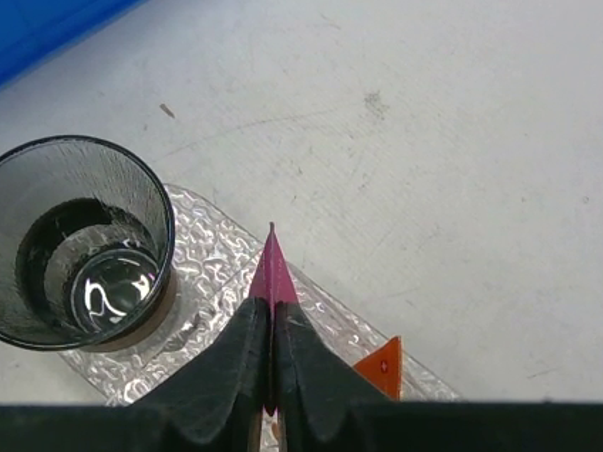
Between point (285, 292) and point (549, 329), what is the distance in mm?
233

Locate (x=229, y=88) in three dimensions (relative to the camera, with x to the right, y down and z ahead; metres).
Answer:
(-0.045, -0.085, 0.351)

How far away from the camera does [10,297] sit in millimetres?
220

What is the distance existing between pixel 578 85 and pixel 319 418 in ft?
1.21

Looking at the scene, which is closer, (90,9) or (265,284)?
(265,284)

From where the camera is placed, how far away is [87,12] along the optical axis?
34.1cm

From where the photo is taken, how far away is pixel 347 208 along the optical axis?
0.33m

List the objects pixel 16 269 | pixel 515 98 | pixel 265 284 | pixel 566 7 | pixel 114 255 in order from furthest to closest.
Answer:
pixel 566 7 > pixel 515 98 > pixel 114 255 > pixel 16 269 > pixel 265 284

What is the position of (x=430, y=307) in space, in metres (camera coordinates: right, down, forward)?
(0.072, 0.046, 0.318)

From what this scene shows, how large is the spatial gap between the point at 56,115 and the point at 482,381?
29.3 cm

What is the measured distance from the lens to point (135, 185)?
22.2 centimetres

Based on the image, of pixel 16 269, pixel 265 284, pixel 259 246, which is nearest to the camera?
pixel 265 284

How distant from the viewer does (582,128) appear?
0.36m

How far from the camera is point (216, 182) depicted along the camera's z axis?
0.33 metres

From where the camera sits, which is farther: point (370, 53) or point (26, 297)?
point (370, 53)

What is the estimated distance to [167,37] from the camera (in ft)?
1.18

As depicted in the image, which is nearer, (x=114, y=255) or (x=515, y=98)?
(x=114, y=255)

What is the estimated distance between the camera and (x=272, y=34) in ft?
1.20

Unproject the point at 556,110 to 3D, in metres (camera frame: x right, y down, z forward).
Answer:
(0.163, -0.074, 0.365)

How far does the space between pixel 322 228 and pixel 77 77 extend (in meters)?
0.18

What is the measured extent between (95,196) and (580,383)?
0.897ft

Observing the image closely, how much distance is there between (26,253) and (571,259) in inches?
11.60

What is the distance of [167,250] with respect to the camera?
197 millimetres
